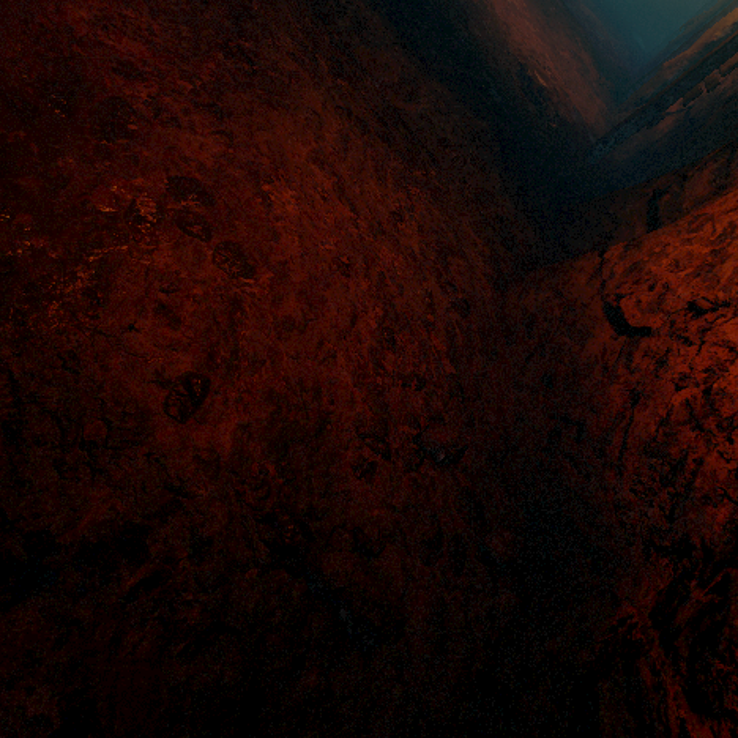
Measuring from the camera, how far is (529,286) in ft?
12.9

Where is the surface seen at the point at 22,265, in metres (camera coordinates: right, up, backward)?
(-1.31, 0.39, -1.93)

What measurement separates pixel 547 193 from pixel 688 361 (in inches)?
139

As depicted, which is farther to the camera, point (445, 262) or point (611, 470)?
point (445, 262)

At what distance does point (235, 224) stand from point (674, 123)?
8.92 m

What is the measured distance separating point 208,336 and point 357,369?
83 cm

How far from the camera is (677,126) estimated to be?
27.0 feet

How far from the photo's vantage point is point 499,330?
388 centimetres

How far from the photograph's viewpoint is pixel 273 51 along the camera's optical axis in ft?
12.1

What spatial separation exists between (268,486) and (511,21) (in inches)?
374

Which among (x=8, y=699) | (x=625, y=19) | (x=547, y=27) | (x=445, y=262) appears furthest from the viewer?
(x=625, y=19)

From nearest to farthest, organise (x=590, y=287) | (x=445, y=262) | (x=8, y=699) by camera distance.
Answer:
1. (x=8, y=699)
2. (x=590, y=287)
3. (x=445, y=262)

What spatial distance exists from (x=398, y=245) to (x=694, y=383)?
201 cm

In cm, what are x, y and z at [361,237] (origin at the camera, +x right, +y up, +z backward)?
(-4, 88, -335)

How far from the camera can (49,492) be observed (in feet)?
5.63

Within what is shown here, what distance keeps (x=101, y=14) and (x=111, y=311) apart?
1881mm

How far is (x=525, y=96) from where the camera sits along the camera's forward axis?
731cm

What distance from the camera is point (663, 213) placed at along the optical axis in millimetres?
4430

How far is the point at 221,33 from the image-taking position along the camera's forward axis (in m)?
3.42

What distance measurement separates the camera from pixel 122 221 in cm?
220

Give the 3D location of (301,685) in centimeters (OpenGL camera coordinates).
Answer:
(-26, -122, -195)

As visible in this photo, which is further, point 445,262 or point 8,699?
point 445,262

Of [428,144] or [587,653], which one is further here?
[428,144]
